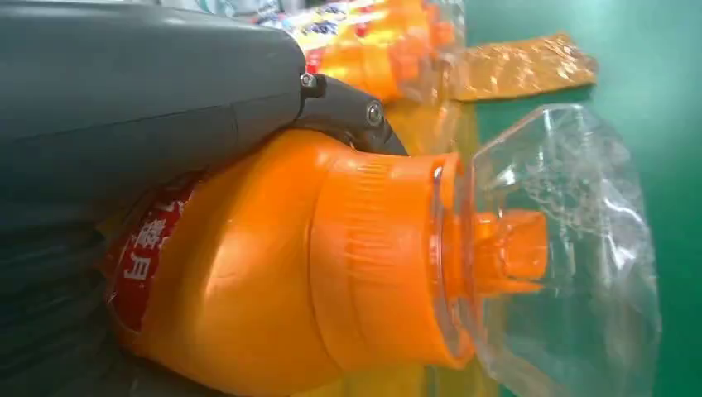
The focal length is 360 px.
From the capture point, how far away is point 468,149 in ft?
0.85

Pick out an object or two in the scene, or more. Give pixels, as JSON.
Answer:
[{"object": "bottle", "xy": [274, 274]}]

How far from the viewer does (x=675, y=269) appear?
159 mm

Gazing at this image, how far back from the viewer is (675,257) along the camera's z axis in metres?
0.16

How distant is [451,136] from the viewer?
27.3 centimetres
